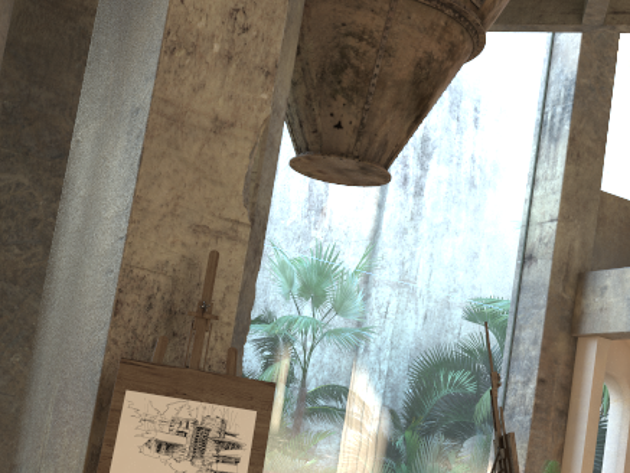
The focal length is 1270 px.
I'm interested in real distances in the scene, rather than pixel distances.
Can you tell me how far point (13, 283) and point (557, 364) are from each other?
6723mm

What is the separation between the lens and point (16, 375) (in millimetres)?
9474

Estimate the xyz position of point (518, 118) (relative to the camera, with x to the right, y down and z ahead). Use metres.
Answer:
(9.50, -5.46, 59.47)

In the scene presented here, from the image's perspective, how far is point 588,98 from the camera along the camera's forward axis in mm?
14492

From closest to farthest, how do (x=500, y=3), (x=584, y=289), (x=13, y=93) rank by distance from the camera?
(x=13, y=93) < (x=500, y=3) < (x=584, y=289)

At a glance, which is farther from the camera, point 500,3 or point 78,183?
point 500,3

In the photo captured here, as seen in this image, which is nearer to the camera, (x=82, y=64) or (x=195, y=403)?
(x=195, y=403)

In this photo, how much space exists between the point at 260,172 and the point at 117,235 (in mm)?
2049

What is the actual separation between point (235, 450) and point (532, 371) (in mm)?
8827

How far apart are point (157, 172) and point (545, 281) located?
28.5 ft

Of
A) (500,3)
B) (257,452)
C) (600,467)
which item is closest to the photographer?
(257,452)

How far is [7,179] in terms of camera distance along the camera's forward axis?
926 centimetres

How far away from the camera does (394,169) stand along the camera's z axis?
56.9 meters

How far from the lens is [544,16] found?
38.8 ft

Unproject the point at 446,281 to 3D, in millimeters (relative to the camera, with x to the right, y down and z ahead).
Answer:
(5748, 2006, 55385)

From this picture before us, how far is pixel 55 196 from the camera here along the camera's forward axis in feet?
30.9

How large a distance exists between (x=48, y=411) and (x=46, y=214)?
11.1ft

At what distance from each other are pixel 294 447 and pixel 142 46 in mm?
43482

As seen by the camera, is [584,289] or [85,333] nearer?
[85,333]

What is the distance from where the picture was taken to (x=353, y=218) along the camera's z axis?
183 feet

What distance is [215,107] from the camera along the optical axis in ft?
20.4

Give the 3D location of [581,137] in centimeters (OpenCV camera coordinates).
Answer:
(302, -111, 1438)

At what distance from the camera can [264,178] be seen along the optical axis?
799 centimetres
